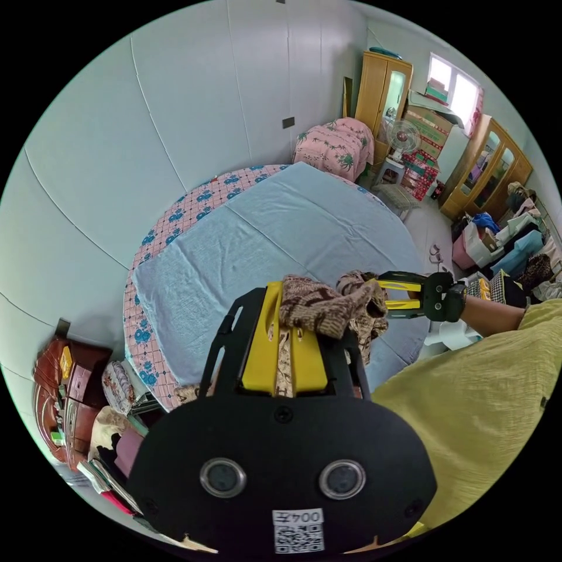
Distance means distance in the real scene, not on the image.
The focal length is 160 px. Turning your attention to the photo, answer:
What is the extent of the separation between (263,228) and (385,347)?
75.7cm

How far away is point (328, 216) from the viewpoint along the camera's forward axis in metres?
0.80

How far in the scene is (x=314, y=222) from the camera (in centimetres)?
78.8

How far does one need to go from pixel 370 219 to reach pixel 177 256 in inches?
41.04

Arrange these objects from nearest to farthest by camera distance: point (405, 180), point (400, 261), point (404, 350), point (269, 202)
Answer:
point (404, 350) → point (400, 261) → point (269, 202) → point (405, 180)

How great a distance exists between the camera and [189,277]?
0.69 meters

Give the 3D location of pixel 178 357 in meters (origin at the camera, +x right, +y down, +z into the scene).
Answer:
(-0.415, 0.286, 0.543)

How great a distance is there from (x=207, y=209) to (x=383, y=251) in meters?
1.00

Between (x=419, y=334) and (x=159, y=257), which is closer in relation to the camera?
(x=419, y=334)

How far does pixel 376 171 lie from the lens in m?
2.23

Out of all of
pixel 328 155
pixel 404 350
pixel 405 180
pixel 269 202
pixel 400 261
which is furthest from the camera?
pixel 405 180

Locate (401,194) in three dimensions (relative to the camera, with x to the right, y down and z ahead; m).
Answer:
(1.409, -1.078, 1.474)

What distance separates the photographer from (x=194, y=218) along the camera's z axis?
0.85 metres

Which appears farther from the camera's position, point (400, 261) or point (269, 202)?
point (269, 202)

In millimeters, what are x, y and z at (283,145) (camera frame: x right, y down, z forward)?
(10, -1532, 1429)

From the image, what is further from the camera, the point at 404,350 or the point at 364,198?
the point at 364,198

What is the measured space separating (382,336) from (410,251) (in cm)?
49.8

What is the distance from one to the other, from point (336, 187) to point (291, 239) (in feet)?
1.71

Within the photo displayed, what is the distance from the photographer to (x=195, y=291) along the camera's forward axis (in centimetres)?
66.6

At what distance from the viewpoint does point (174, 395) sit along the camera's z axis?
495mm

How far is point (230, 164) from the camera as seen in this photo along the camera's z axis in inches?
44.12

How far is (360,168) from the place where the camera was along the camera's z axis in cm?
182.2

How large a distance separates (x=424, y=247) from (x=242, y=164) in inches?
102.56
